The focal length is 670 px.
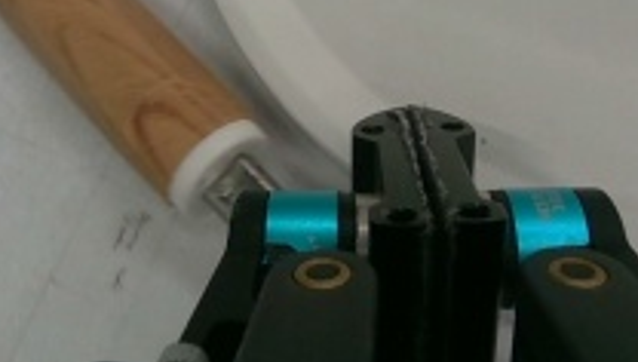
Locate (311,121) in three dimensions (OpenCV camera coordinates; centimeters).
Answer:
(-0.1, -1.1, 11.7)

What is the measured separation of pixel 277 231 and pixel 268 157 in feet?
0.157

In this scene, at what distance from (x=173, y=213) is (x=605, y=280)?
8.8 cm

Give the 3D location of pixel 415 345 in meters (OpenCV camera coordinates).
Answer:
(0.011, 0.019, 0.077)

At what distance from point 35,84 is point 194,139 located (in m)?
0.052

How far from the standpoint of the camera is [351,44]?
0.388 ft

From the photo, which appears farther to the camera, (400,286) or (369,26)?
(369,26)

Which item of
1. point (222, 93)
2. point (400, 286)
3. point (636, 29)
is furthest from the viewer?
point (222, 93)

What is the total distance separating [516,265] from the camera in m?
0.077

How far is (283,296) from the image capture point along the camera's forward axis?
0.067m

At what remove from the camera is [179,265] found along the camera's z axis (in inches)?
5.16

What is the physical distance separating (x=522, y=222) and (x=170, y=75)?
0.246 feet

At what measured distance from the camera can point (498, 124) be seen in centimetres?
10.8

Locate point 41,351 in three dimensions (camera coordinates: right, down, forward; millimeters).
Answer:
(-55, 33, 135)

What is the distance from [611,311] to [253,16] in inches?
3.36

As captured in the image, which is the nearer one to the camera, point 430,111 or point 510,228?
point 510,228

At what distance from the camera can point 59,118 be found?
146 mm

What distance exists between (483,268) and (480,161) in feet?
0.110

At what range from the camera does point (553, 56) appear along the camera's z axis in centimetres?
10.8

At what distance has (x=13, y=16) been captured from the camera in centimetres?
14.4

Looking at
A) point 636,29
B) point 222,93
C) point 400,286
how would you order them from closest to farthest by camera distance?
1. point 400,286
2. point 636,29
3. point 222,93

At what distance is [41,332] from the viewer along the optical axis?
5.34 inches
